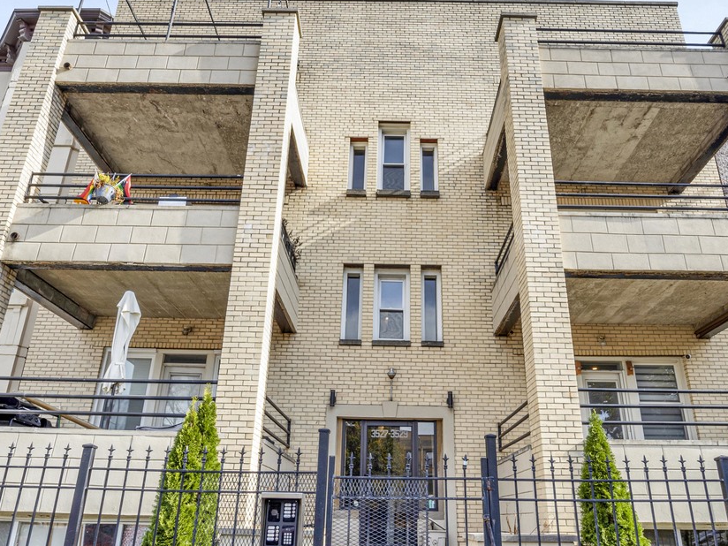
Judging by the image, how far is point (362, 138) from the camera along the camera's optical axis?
46.4ft

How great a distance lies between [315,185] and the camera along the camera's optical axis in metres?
13.6

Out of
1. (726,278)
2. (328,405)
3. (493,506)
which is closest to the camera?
(493,506)

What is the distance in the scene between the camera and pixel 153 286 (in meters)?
11.1

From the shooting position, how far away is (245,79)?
11387 mm

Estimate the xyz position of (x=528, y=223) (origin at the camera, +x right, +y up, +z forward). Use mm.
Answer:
(2764, 823, 9925)

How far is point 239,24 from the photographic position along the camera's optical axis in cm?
1544

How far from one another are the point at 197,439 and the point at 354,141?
334 inches

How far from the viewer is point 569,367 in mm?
8870

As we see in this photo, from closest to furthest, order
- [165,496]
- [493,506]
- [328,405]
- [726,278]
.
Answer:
[493,506] < [165,496] < [726,278] < [328,405]

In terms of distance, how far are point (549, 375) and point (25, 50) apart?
11.2m

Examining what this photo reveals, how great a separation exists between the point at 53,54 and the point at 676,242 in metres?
11.6

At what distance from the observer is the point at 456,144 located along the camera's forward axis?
46.0 ft

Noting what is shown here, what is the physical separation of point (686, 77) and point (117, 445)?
11503mm

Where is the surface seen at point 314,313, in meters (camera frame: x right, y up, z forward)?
(-0.98, -0.82, 12.35)

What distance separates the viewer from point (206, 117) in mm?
12180

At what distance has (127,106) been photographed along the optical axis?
39.0 ft

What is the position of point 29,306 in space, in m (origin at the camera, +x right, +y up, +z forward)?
(-6.99, -0.69, 12.92)

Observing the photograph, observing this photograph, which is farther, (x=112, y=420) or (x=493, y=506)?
(x=112, y=420)

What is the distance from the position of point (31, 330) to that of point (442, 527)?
30.3 ft

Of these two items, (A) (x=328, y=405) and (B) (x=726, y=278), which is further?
(A) (x=328, y=405)

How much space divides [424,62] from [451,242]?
5111 millimetres

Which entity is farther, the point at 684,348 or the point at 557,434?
the point at 684,348
